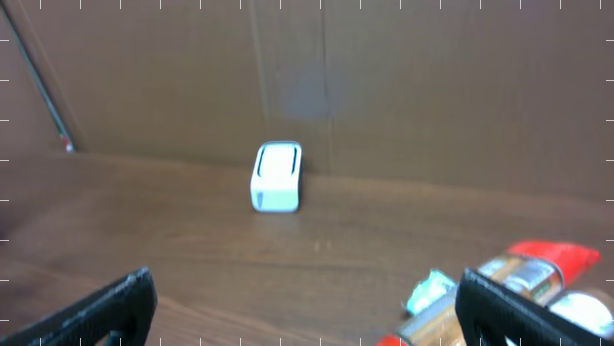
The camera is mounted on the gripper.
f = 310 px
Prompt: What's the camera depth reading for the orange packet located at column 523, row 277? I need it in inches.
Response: 13.1 inches

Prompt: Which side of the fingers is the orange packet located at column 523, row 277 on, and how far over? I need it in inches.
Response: right: 9.3 inches

